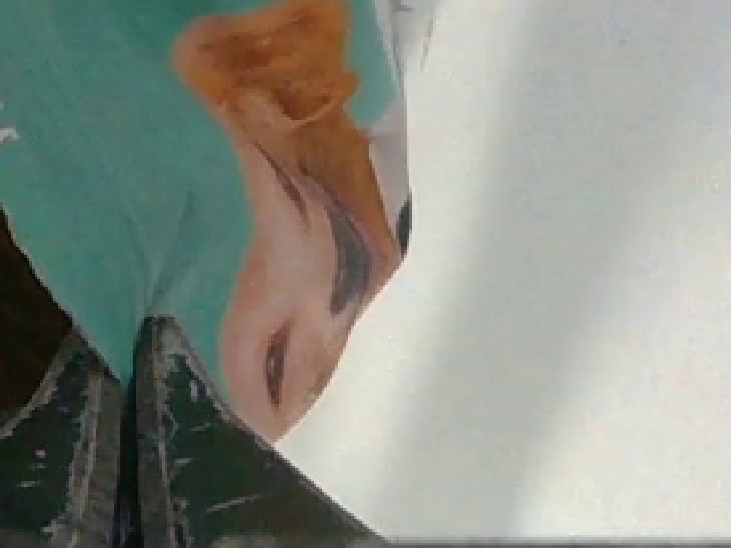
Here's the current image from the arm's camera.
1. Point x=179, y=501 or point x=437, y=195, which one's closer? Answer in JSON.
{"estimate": "point x=179, y=501"}
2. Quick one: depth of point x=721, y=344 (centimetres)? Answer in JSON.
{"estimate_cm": 52.6}
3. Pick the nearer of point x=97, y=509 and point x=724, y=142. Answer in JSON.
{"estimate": "point x=97, y=509"}
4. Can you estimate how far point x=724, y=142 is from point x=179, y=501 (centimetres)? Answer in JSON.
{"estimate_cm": 46.4}
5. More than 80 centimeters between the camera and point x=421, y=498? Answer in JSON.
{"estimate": false}
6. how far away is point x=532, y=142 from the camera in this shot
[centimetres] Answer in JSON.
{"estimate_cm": 50.7}
